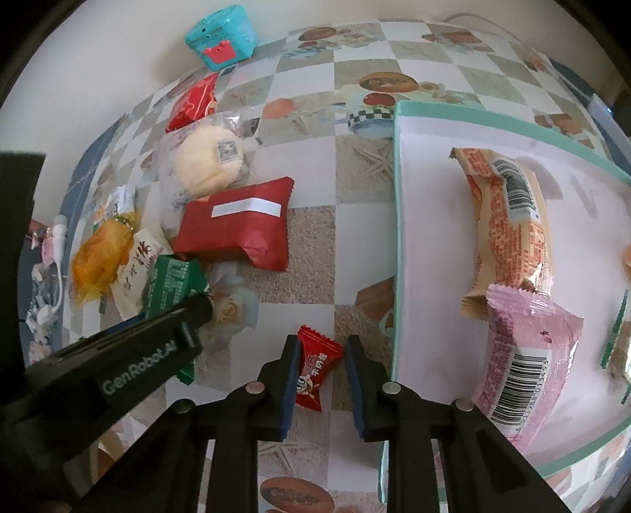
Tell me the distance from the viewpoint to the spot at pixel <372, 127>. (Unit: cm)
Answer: 15.4 cm
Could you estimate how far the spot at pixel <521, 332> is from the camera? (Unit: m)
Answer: 0.068 m
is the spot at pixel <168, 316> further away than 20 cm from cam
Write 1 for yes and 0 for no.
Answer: 0
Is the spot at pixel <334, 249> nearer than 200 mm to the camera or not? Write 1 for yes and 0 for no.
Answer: 1
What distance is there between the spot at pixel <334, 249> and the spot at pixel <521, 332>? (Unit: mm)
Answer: 108 mm
